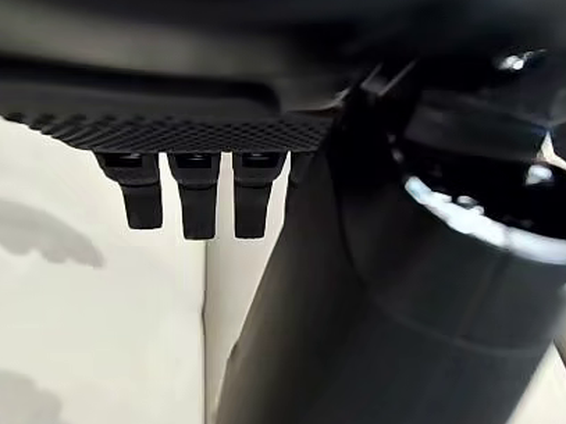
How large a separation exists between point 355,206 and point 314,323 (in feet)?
0.08

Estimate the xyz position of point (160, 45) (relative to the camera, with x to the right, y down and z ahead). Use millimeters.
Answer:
(-18, -24, 58)

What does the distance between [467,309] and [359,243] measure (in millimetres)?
18

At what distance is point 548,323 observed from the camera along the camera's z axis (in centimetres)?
7.1

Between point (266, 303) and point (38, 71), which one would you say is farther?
point (266, 303)

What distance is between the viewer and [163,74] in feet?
0.21

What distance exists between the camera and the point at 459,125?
66 mm

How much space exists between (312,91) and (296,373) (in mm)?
53

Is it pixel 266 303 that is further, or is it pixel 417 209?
pixel 266 303

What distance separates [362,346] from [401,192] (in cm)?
2.8

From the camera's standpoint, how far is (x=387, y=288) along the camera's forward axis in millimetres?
70

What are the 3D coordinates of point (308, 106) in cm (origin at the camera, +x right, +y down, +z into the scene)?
(0.4, -1.8, 7.4)

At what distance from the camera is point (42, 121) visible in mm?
78

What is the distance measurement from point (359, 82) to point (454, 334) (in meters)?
0.04

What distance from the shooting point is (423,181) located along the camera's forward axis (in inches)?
2.58

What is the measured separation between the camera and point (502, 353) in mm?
71

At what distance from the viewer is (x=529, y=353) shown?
2.89 inches

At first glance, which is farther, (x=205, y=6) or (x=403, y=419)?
(x=403, y=419)

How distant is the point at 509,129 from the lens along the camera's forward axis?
0.07 meters

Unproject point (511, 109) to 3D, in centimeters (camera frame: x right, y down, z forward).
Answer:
(3.3, -1.5, 6.5)
